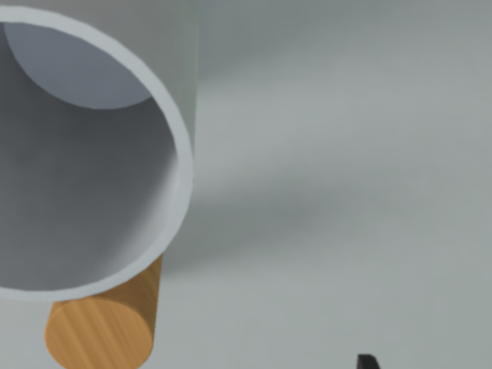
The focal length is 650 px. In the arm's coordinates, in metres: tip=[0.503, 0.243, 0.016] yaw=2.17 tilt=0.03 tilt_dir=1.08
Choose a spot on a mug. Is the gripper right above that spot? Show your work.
Mug: at (24, 106)
Going straight down, the gripper lands at: (190, 139)
Gap right in the image ≈ -0.054 m
Gap up in the image ≈ 0.025 m
Image right, in the arm's axes = (cos(yaw), sin(yaw)) = (cos(2.17), sin(2.17)) = (-0.564, 0.826)
Image up, in the arm's axes = (-sin(yaw), cos(yaw)) = (-0.826, -0.564)
Move = gap right × image right + gap up × image up = -0.054 × (-0.564, 0.826) + 0.025 × (-0.826, -0.564) = (0.010, -0.059) m
New position = tip + move = (0.503, 0.243) + (0.010, -0.059) = (0.513, 0.184) m
Length of the move = √(0.010² + (-0.059)²) = 0.060 m
Lined up (within 0.02 m)? 0.060 ≥ 0.02, so no
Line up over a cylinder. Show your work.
Cylinder: at (107, 326)
Going straight down, the gripper lands at: (190, 139)
Gap right in the image ≈ -0.029 m
Gap up in the image ≈ -0.046 m
Image right, in the arm's axes = (cos(yaw), sin(yaw)) = (cos(2.17), sin(2.17)) = (-0.564, 0.826)
Image up, in the arm's axes = (-sin(yaw), cos(yaw)) = (-0.826, -0.564)
Move = gap right × image right + gap up × image up = -0.029 × (-0.564, 0.826) + (-0.046) × (-0.826, -0.564) = (0.054, 0.002) m
New position = tip + move = (0.503, 0.243) + (0.054, 0.002) = (0.557, 0.245) m
Length of the move = √(0.054² + 0.002²) = 0.054 m
Already lined up (within 0.02 m)? 0.054 ≥ 0.02, so no
